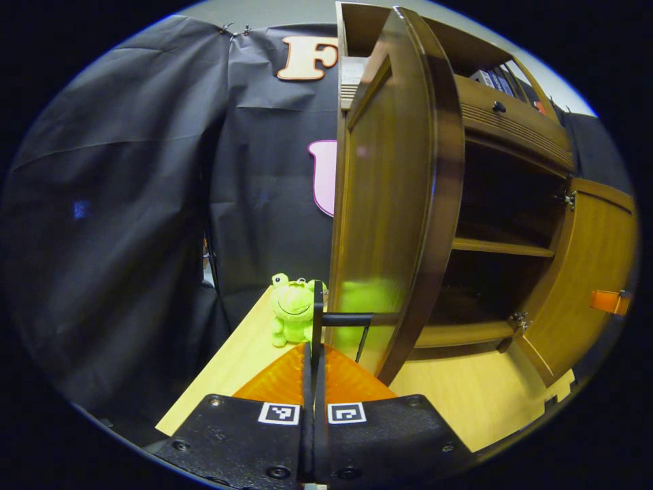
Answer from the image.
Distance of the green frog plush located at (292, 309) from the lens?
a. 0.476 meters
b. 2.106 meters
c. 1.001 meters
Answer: a. 0.476 meters
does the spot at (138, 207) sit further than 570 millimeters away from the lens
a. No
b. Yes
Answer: a. No
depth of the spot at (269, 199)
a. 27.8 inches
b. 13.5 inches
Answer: a. 27.8 inches
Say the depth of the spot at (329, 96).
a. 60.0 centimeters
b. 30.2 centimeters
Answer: a. 60.0 centimeters
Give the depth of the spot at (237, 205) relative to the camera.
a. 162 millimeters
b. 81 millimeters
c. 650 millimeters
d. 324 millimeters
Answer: c. 650 millimeters
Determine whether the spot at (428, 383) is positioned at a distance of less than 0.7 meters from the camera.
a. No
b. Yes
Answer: b. Yes
